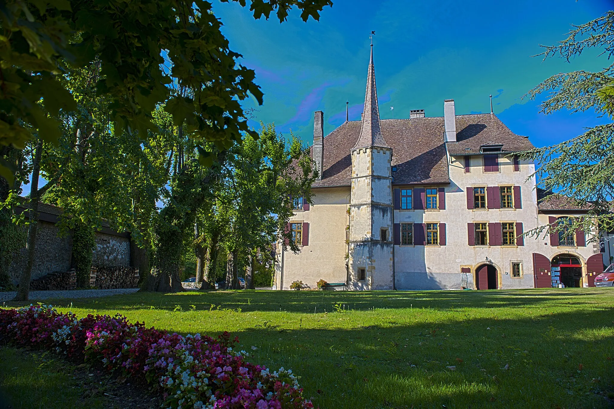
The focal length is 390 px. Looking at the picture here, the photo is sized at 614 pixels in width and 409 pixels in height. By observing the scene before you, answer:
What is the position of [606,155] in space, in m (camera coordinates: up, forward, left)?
(1.49, 11.91, -9.04)

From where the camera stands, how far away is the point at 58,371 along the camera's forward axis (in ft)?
14.2

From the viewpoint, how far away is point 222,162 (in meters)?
18.9

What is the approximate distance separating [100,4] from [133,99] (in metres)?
0.66

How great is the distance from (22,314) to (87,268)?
57.1ft

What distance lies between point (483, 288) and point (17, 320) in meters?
31.0

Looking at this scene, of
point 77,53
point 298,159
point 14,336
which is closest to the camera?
point 77,53

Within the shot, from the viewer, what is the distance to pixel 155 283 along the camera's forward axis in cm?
2003

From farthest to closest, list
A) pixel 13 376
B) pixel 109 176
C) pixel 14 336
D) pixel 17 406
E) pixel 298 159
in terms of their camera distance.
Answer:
pixel 298 159 → pixel 109 176 → pixel 14 336 → pixel 13 376 → pixel 17 406

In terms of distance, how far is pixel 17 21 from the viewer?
1.31 m

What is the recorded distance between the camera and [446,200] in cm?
3244

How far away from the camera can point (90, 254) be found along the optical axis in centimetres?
2169

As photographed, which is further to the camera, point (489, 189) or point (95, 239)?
point (489, 189)

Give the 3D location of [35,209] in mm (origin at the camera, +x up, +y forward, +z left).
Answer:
(-153, 11469, 7903)

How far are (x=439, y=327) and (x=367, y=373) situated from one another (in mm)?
3898

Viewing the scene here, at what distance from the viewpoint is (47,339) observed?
5.18m

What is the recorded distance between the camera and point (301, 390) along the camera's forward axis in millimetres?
2744

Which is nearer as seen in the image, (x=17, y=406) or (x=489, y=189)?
(x=17, y=406)

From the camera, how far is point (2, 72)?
1.53m

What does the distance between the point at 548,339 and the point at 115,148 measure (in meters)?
11.4

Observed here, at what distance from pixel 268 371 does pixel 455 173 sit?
3244 cm

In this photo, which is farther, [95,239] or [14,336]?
[95,239]

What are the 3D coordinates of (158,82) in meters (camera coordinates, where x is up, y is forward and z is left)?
(0.83, 2.69, 1.01)
